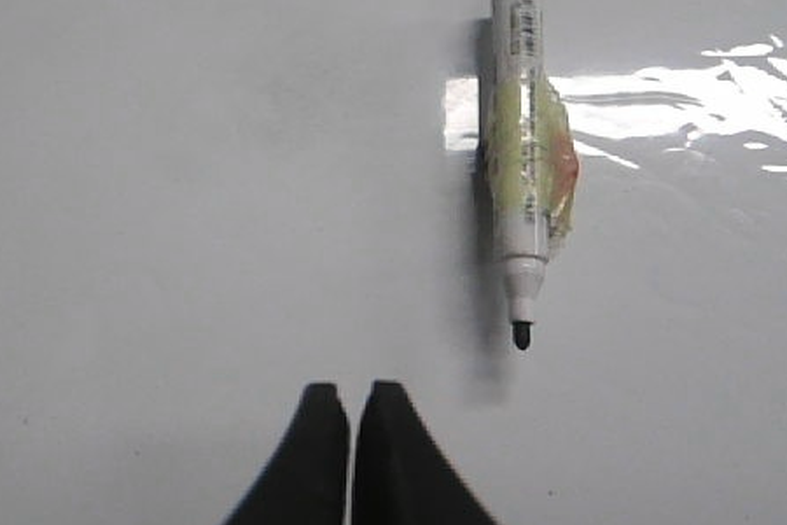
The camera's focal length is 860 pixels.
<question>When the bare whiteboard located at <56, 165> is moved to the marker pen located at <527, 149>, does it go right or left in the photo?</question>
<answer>right</answer>
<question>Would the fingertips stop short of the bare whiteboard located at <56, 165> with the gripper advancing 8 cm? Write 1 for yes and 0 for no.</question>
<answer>1</answer>
